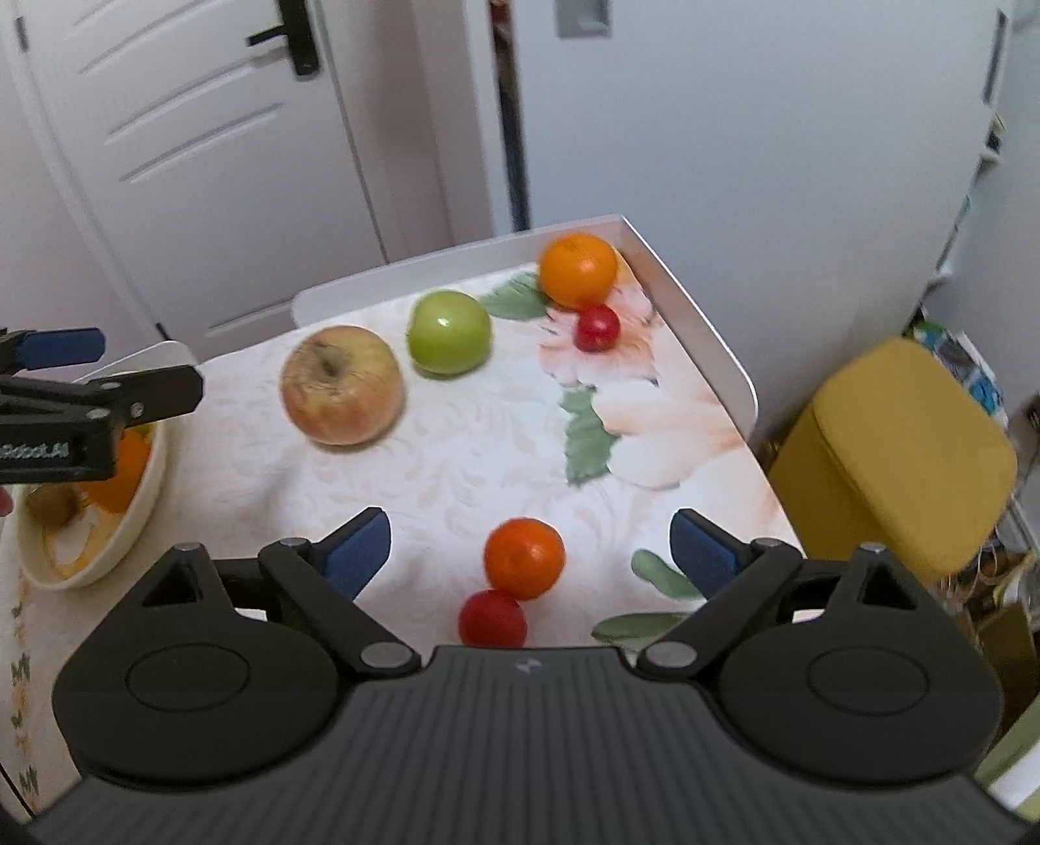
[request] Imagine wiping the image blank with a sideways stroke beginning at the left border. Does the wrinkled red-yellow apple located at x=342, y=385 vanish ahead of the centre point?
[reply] Yes
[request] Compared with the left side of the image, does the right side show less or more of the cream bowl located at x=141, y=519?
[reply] Less
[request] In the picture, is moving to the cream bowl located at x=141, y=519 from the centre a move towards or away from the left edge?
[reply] Towards
